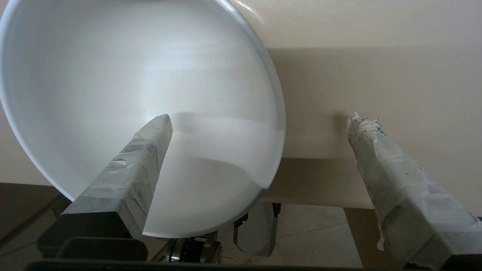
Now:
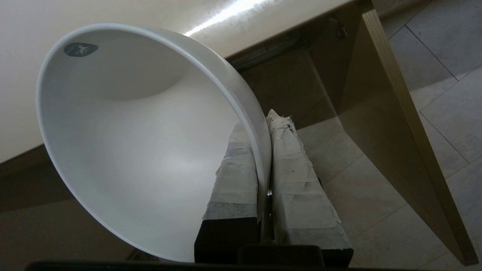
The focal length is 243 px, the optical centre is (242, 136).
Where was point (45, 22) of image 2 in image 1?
out of view
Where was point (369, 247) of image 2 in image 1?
[295, 246]
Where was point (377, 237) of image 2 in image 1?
[305, 241]
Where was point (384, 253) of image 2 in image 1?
[305, 254]
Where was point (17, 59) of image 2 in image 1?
out of view
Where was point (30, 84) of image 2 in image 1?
out of view
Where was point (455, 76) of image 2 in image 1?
hidden
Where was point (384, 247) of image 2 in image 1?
[307, 249]
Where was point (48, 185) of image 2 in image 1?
out of view
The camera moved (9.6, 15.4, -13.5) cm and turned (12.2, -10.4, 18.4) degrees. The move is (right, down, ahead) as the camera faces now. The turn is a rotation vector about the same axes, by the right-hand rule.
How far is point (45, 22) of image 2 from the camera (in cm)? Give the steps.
Same point in image 1: out of view, so can't triangulate
Depth by eye ≈ 31.5 cm
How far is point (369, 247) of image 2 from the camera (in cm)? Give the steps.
Same point in image 1: (295, 246)
Lens distortion: small
Corrected for the turn = (295, 246) rotated by (-12.2, 10.4, -18.4) degrees = (403, 291)
Shift in y = 291 - 247 = 44 px
Pixels from centre = 291 - 136 = 155 px
Depth = (focal length * move down - pixels from centre * move ahead) / shift = (243 * 15.4 - 155 * (-13.5)) / 44 = (3742.2 - (-2092.5)) / 44 = 5834.7 / 44 = 132.6 cm
